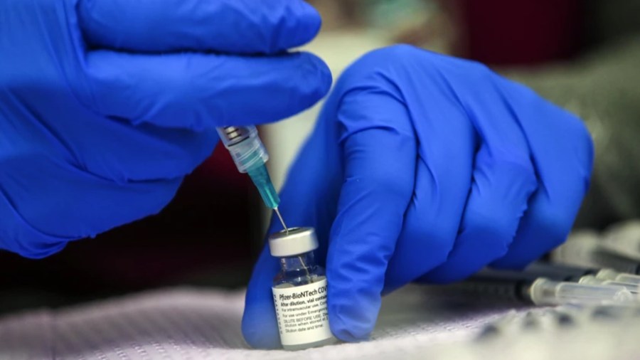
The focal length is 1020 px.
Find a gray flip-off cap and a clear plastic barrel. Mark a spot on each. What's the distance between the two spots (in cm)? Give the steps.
Gray flip-off cap: at (293, 242), depth ≈ 28.4 cm
Clear plastic barrel: at (577, 293), depth ≈ 29.2 cm
Difference in the image plane ≈ 8.3 cm
Depth difference = 29.2 - 28.4 = 0.8 cm
Distance = √(difference in the image plane² + depth difference²) = √(8.3² + 0.8²) = 8.3 cm
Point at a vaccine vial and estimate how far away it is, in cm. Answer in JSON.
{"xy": [300, 290], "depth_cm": 28.2}
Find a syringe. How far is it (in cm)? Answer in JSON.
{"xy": [251, 161], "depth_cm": 29.7}
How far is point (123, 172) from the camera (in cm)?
29.8
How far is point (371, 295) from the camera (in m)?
0.29
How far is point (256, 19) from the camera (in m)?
0.28
